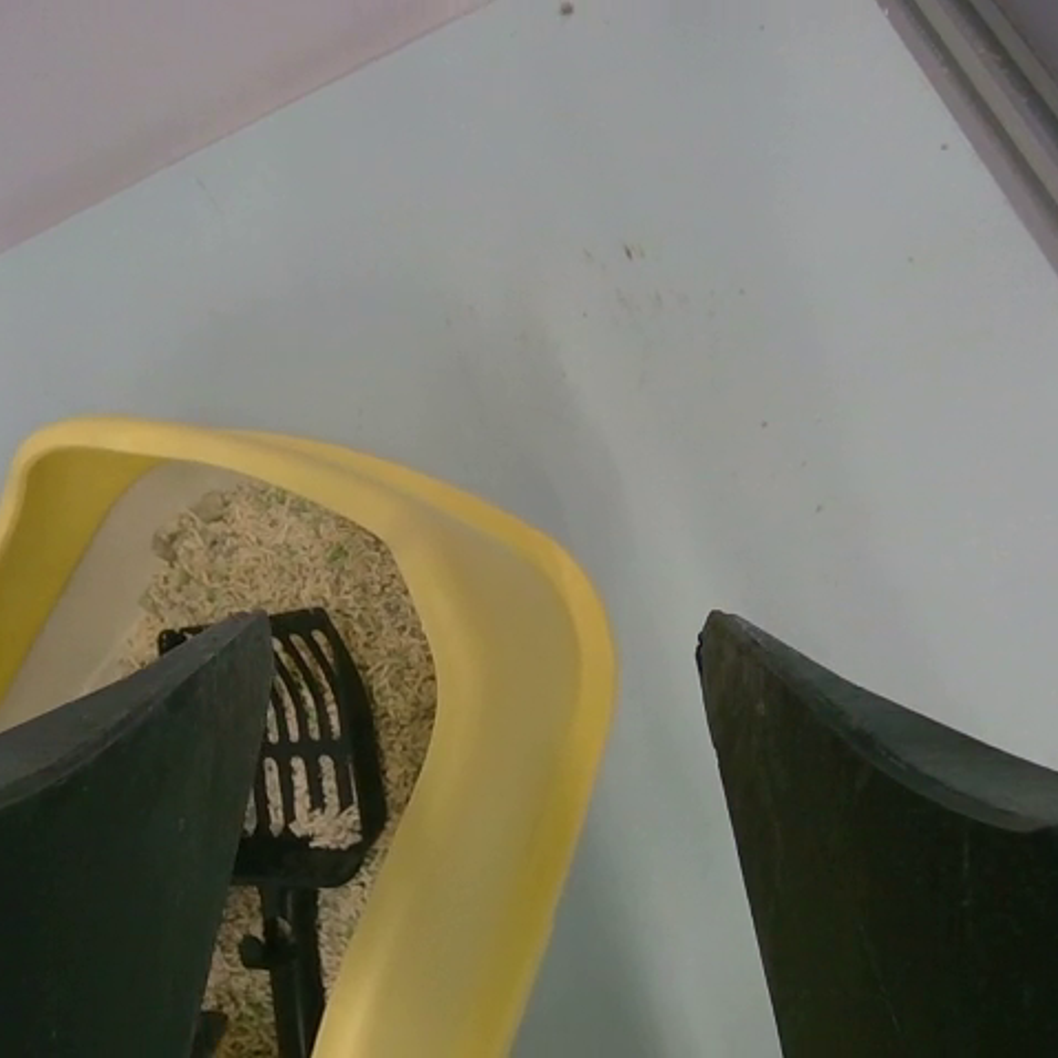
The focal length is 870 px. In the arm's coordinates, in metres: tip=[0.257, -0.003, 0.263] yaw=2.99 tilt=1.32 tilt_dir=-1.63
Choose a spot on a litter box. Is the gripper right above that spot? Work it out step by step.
Litter box: pixel (445, 953)
Spot straight below the gripper: (694, 794)
Error right in the image ≈ -0.062 m
Error up in the image ≈ -0.056 m
Image right, in the arm's axes = (cos(yaw), sin(yaw)) = (cos(2.99), sin(2.99)) = (-0.989, 0.151)
Image up, in the arm's axes = (-sin(yaw), cos(yaw)) = (-0.151, -0.989)
Move = error right * image right + error up * image up = -0.062 * (-0.989, 0.151) + (-0.056) * (-0.151, -0.989) = (0.070, 0.046) m
Goal = tip + move = (0.257, -0.003) + (0.070, 0.046) = (0.327, 0.043) m
Length of the move = sqrt(0.070^2 + 0.046^2) = 0.084 m
Lined up (within 0.02 m)? 0.084 >= 0.02, so no
